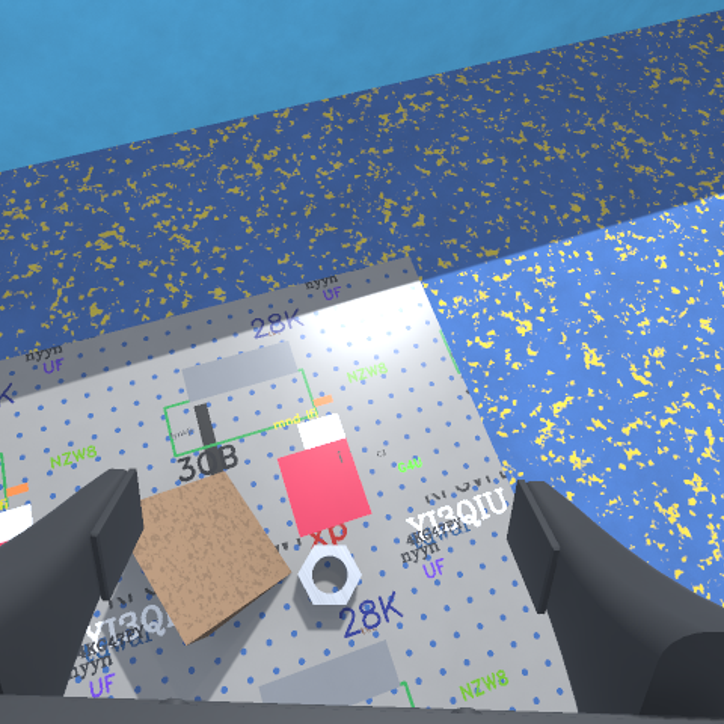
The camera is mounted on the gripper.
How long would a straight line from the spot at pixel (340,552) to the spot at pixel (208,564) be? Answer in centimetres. 9.1 cm
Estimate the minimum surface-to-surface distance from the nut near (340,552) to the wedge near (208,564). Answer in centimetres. 0.5 cm
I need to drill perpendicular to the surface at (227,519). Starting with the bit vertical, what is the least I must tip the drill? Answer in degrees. 49°
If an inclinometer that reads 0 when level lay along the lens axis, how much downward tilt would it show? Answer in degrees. 66°
